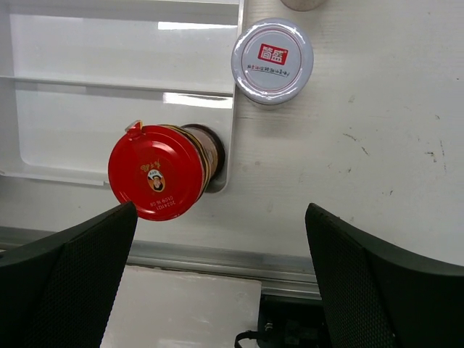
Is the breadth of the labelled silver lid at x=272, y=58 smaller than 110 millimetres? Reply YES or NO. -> YES.
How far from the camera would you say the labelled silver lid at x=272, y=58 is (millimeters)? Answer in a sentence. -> Seen from the camera, the labelled silver lid at x=272, y=58 lies at a depth of 208 millimetres.
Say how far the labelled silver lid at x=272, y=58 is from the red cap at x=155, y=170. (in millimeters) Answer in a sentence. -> A string stretched from the labelled silver lid at x=272, y=58 to the red cap at x=155, y=170 would measure 118 millimetres.
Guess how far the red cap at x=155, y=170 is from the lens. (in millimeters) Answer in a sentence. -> From the viewpoint of this photo, the red cap at x=155, y=170 is 183 millimetres away.
